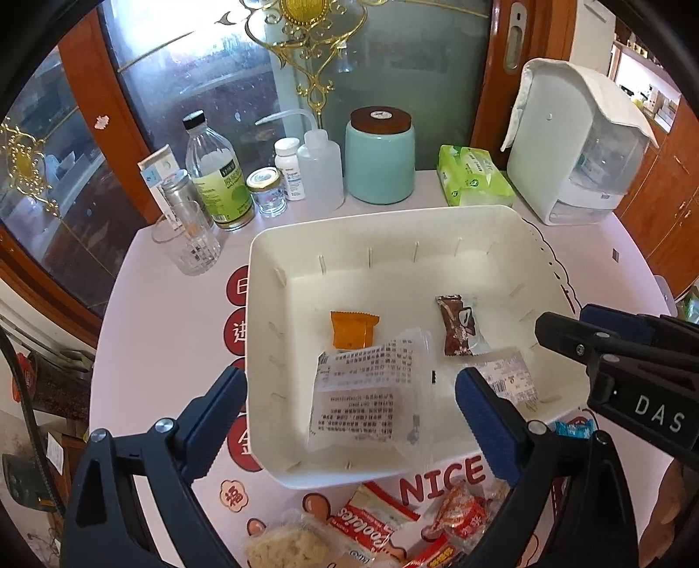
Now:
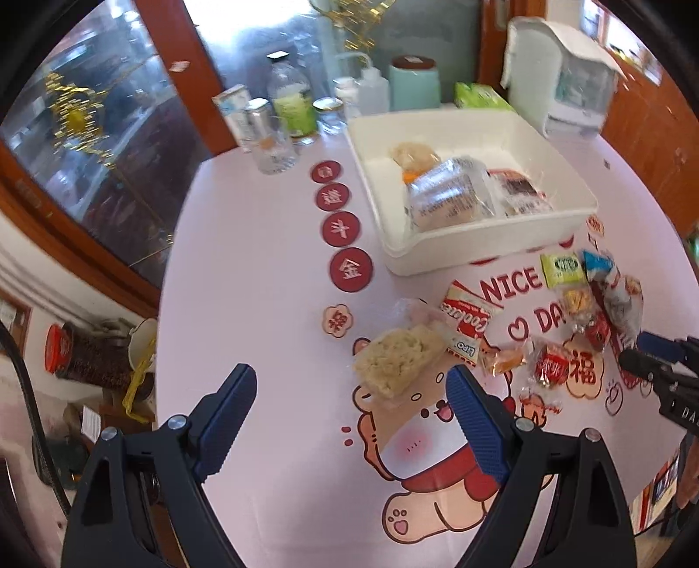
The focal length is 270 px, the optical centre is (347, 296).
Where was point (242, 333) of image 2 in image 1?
hidden
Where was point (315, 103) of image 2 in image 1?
[245, 178]
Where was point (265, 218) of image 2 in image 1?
[173, 344]
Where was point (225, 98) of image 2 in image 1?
[148, 165]
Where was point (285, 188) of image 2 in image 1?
[197, 303]
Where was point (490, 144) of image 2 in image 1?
[470, 249]
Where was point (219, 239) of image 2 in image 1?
[133, 356]
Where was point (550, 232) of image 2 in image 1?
hidden
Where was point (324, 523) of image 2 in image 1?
out of view
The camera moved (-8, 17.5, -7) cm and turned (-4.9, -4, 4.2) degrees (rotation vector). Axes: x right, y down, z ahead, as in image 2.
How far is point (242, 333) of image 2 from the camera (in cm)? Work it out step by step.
Match in image 1: hidden, so can't triangulate
Depth by eye ≈ 31.5 cm
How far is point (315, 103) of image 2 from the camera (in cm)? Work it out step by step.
Match in image 1: (245, 178)
Lens distortion: too large to triangulate
Depth by eye ≈ 42.6 cm
